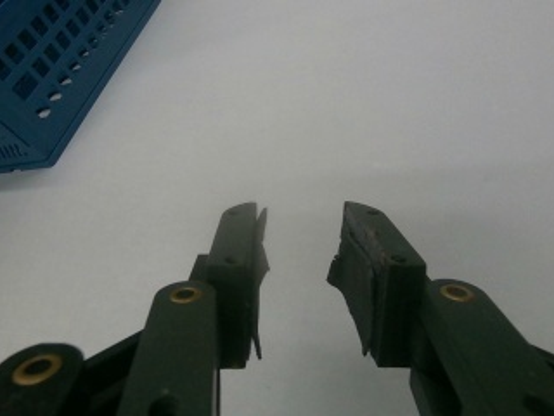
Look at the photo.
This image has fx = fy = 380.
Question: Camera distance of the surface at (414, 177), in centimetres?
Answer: About 17.2 cm.

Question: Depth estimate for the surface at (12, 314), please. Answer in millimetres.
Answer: Roughly 206 mm from the viewpoint.

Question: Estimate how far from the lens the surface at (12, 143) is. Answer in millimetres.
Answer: The camera is 268 mm from the surface at (12, 143).

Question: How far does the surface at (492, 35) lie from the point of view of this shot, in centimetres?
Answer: Estimated at 20.8 cm.

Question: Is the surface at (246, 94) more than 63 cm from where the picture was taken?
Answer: nope

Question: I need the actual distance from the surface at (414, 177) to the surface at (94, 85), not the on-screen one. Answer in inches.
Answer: It's about 11.2 in.

